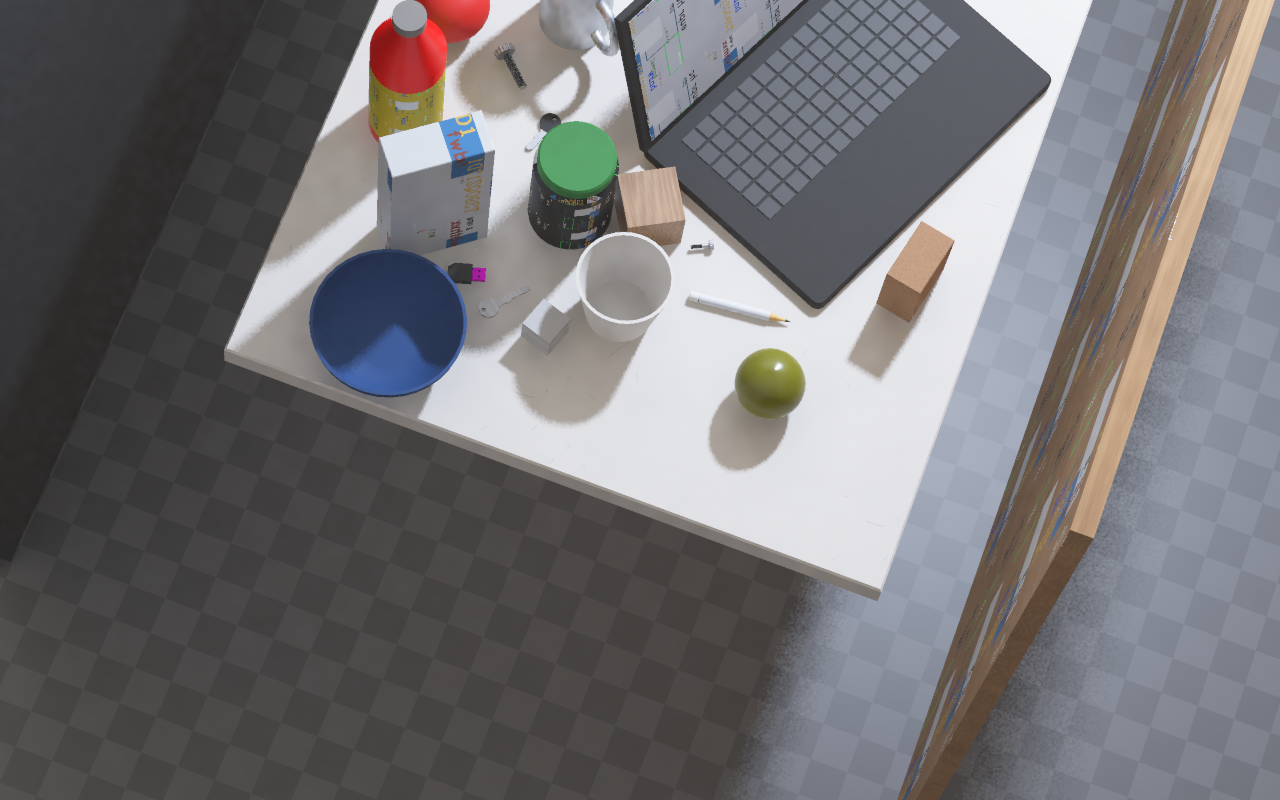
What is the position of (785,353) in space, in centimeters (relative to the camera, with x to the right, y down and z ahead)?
(12.9, -4.1, 331.0)

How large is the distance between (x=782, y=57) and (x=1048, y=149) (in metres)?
1.052

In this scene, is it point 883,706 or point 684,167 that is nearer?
point 684,167

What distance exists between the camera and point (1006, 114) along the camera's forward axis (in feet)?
11.331

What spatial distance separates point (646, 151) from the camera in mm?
3412

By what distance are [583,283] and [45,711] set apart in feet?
3.574

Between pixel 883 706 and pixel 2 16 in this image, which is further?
pixel 883 706

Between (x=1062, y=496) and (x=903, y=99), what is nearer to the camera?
(x=1062, y=496)

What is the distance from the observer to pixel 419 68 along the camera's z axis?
3259mm

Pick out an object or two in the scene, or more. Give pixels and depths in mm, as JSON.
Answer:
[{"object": "key", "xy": [496, 304], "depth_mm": 3358}, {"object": "bottle", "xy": [406, 72], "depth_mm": 3259}]

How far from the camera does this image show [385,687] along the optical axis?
13.613 ft

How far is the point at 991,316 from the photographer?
436.3 centimetres

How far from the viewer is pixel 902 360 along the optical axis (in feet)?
11.062

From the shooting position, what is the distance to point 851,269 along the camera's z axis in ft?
11.111

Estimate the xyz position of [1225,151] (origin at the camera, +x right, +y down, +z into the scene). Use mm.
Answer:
(701, -298, 4462)

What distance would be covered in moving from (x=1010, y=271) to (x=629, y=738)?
2.400ft

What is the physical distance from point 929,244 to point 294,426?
1.134 meters

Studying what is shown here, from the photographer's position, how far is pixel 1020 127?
3.463m
